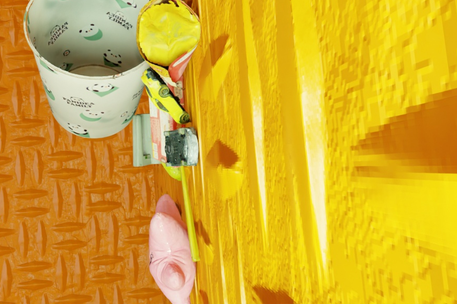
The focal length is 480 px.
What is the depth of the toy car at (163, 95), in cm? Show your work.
Edges: (144, 71), (186, 123)
Real span ≈ 9.5 cm
Span in pixels = sqrt((186 - 144)^2 + (123 - 71)^2) = 67 px
Distance from the camera = focal length * real span / span in pixels = 480 * 9.5 / 67 = 68.1 cm
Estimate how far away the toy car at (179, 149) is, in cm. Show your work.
Edges: (181, 127), (181, 166)
Real span ≈ 5.4 cm
Span in pixels = 166 - 127 = 39 px
Distance from the camera = focal length * real span / span in pixels = 480 * 5.4 / 39 = 66.5 cm
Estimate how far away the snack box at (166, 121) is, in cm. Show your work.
Edges: (170, 85), (153, 158)
Real span ≈ 12.7 cm
Span in pixels = sqrt((170 - 153)^2 + (158 - 85)^2) = 75 px
Distance from the camera = focal length * real span / span in pixels = 480 * 12.7 / 75 = 81.3 cm
